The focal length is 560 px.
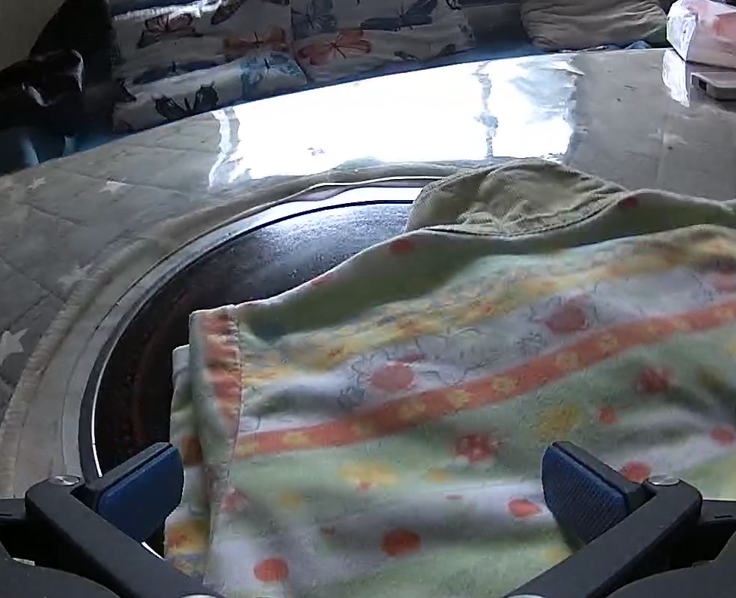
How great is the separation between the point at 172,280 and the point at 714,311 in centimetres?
25.5

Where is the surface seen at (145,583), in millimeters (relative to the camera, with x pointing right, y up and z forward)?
(-30, -38, 64)

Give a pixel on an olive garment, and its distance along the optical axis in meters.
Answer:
[511,195], 0.269 meters

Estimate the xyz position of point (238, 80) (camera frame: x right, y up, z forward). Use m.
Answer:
(-0.380, 0.646, 1.529)

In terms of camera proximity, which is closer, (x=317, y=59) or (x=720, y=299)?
(x=720, y=299)

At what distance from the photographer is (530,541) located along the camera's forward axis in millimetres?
136

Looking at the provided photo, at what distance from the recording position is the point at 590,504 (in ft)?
0.360

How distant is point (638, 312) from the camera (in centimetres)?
18.9

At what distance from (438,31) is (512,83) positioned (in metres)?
1.424

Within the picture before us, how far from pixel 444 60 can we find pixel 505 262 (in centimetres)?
163.7

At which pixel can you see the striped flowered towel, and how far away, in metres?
(511,380), 0.179 metres

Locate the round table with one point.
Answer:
(548, 109)

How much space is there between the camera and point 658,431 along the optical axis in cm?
14.9

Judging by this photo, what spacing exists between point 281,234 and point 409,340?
0.130m

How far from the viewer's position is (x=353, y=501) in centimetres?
15.4

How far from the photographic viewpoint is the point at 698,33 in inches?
19.01

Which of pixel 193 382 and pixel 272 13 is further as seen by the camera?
pixel 272 13

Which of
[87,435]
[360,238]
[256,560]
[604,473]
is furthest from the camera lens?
[360,238]

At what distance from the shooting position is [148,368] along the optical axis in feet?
0.762

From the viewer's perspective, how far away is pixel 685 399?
6.11 inches
